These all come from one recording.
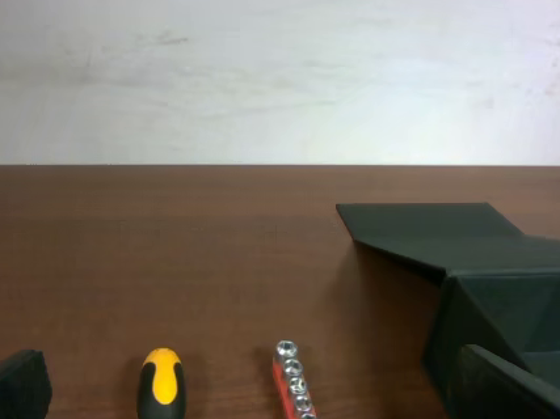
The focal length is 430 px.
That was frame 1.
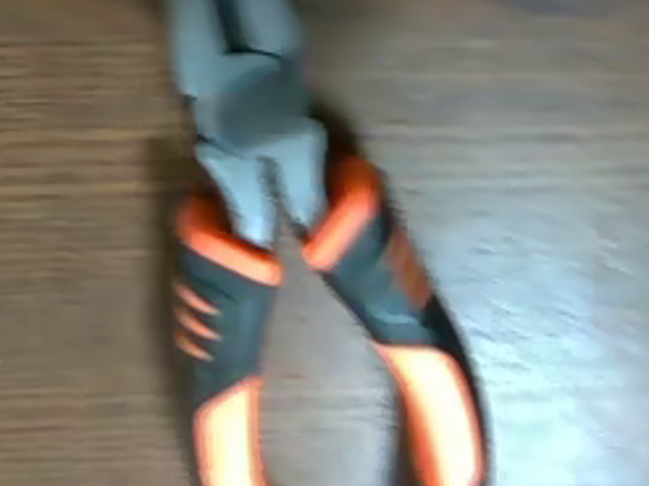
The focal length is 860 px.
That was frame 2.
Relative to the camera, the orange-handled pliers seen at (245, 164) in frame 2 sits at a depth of 12.9 cm.
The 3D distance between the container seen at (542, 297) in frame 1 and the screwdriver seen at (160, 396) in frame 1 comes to 26.4 cm.
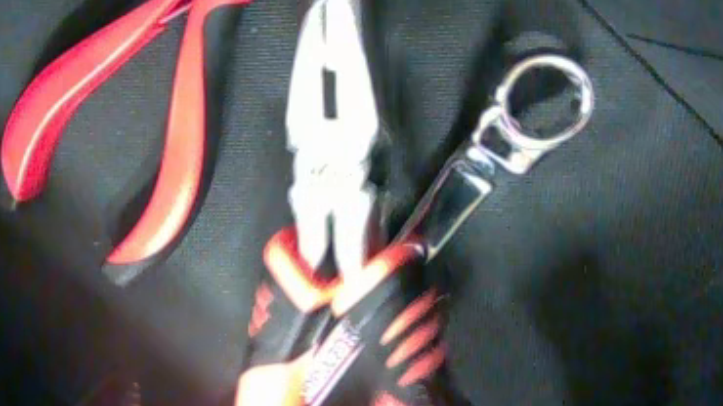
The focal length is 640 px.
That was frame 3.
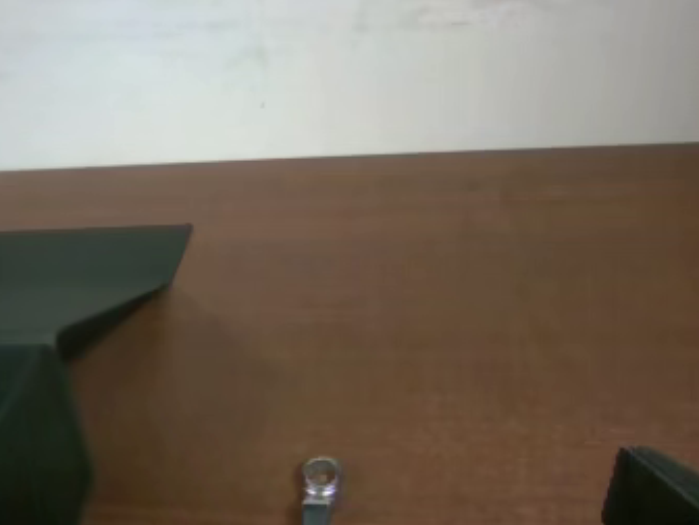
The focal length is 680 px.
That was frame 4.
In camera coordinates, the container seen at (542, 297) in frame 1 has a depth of 30.4 cm.
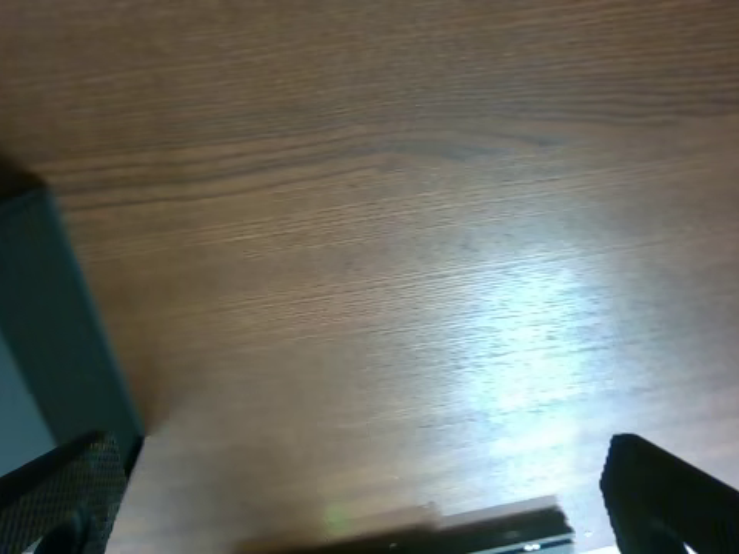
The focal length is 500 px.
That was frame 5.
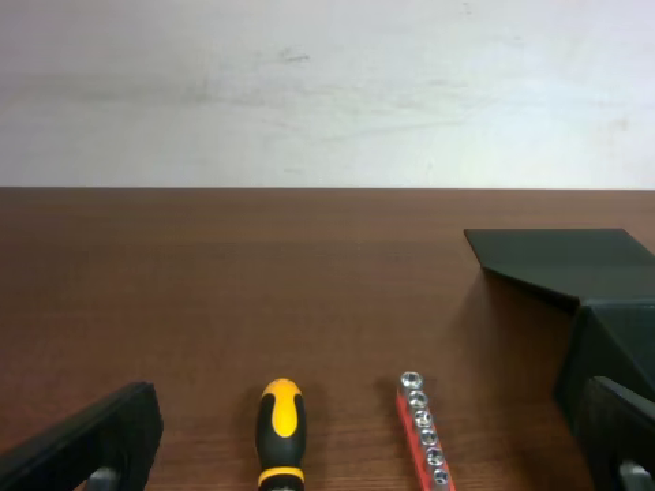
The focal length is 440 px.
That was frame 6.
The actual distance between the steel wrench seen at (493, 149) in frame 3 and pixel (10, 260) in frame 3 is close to 13.5 cm.
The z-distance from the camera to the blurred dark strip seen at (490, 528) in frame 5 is 42.9 cm.
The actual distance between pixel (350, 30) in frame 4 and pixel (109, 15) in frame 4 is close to 20.8 cm.
